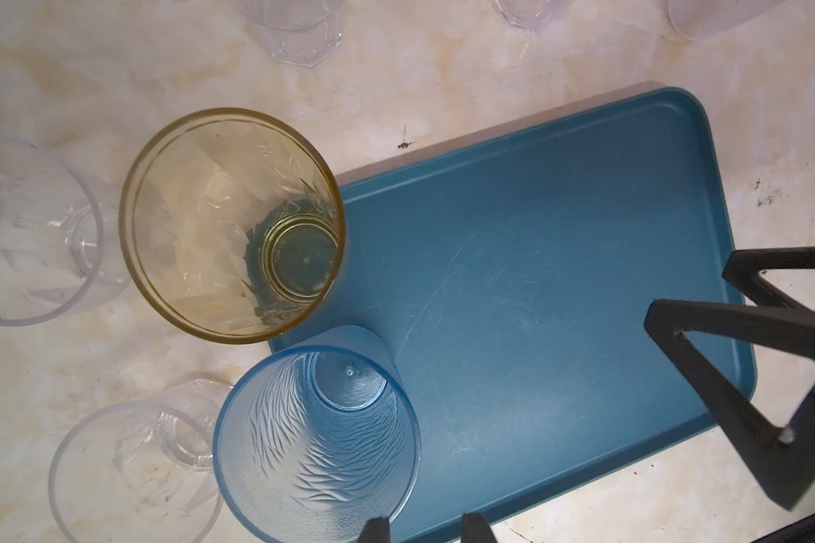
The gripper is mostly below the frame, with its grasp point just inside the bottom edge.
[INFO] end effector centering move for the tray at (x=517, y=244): 8 cm right; 0 cm up
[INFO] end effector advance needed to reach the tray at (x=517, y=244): 23 cm
